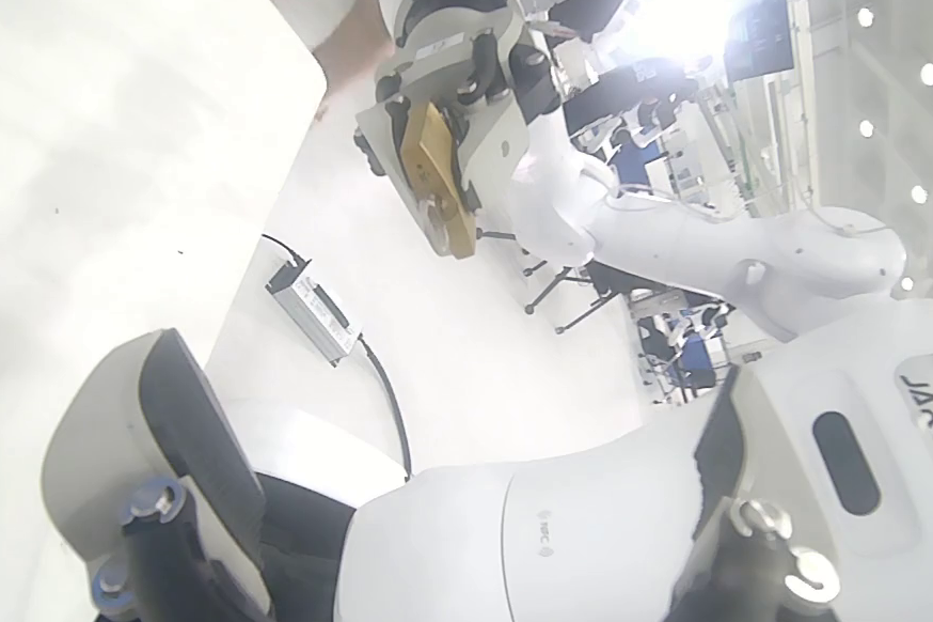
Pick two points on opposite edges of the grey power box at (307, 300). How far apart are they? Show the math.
Real span ≈ 27.6 cm
Opposite edges: (279, 268), (351, 348)
Span in pixels = sqrt((351 - 279)^2 + (348 - 268)^2) = 108 px
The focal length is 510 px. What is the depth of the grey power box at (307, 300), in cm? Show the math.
Depth = focal length * real span / span in pixels = 510 * 27.6 / 108 = 130.3 cm
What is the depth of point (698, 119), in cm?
483.5
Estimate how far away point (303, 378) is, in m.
1.29
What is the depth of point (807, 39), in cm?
481.6
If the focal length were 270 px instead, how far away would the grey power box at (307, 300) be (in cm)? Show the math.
Depth = focal length * real span / span in pixels = 270 * 27.6 / 108 = 69.0 cm
